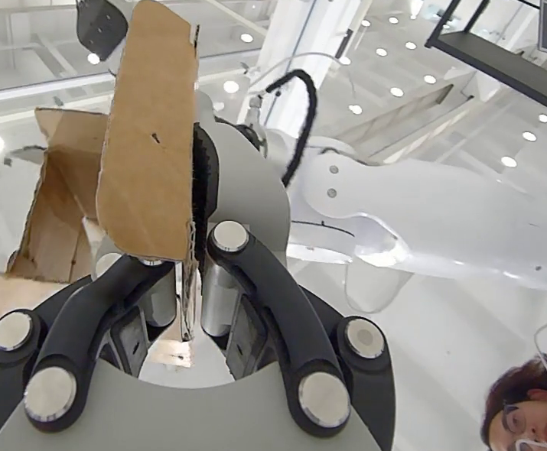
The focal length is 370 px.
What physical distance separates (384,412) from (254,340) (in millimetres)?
29

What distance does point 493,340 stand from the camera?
4307mm

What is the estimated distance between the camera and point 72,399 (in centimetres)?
5.8

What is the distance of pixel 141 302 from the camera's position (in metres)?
0.084

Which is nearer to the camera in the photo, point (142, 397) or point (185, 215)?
point (142, 397)

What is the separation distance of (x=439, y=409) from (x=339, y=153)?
4229 mm

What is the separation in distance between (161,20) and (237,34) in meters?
5.192

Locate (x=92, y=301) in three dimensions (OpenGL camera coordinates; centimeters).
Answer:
(-3.7, -1.6, -7.5)

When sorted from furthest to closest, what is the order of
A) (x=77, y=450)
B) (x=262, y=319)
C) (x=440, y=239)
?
(x=440, y=239), (x=262, y=319), (x=77, y=450)

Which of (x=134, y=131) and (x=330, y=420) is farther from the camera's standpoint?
(x=134, y=131)

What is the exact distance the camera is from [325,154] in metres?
0.298

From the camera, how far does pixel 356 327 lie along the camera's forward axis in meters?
0.083

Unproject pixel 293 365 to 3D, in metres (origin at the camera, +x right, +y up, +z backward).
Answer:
(0.002, -0.023, -0.071)

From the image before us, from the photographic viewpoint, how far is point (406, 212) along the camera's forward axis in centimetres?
30.1

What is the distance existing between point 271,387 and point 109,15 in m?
0.234

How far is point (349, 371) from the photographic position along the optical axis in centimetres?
7.7

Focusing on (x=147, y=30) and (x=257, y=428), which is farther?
(x=147, y=30)

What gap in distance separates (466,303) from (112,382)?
485.5 centimetres

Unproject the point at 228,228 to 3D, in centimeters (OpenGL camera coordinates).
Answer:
(-1.2, -0.1, -9.2)

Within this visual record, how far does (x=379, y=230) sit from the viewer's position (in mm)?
306

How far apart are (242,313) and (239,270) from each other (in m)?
0.012

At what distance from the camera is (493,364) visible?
4205mm

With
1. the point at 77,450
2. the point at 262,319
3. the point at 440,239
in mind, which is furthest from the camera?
the point at 440,239
